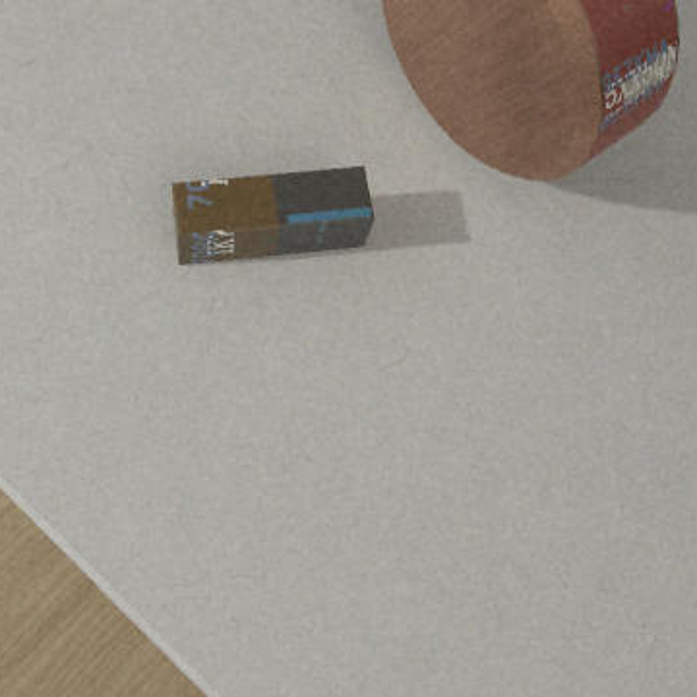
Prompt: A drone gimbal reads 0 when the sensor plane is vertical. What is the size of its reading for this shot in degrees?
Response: about 69 deg

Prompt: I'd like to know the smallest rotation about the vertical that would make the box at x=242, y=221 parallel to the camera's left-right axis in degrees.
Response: about 10 deg

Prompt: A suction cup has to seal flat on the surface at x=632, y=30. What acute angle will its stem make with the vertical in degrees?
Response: about 44 deg

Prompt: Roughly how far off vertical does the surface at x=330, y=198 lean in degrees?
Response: about 90 deg

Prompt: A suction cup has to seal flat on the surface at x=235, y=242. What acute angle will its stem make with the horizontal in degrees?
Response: about 0 deg

